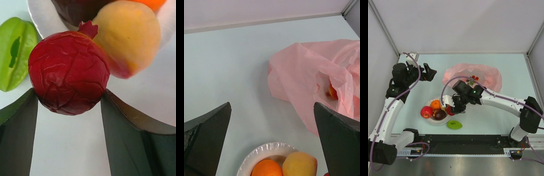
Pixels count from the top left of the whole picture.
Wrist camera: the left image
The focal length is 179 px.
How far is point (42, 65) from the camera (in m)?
0.12
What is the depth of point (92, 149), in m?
0.30
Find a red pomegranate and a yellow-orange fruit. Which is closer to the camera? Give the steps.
Red pomegranate: at (69, 73), depth ≈ 11.2 cm
Yellow-orange fruit: at (126, 36), depth ≈ 16.1 cm
Compare the depths: 11.2 < 16.1
Answer: red pomegranate
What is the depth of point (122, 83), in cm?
28.0
